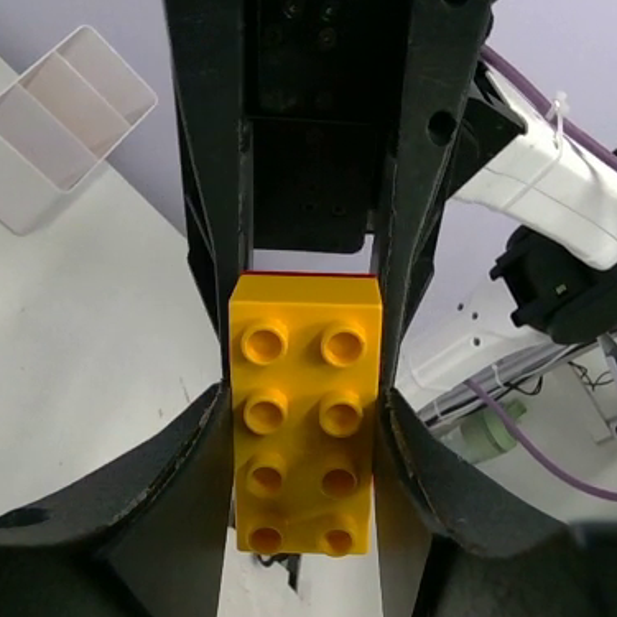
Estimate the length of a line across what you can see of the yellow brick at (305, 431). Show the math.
Physical span: about 6.5 cm
Edge pixels: (305, 273), (305, 553)
Apparent span = 553 - 273 = 280 px
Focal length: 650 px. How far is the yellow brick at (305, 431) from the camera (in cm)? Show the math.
Depth = focal length * physical span / apparent span = 650 * 6.5 / 280 = 15.1 cm
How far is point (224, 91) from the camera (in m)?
0.163
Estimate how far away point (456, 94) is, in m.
0.165
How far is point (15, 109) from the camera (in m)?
0.563
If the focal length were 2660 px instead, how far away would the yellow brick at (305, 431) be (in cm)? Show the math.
Depth = focal length * physical span / apparent span = 2660 * 6.5 / 280 = 61.8 cm
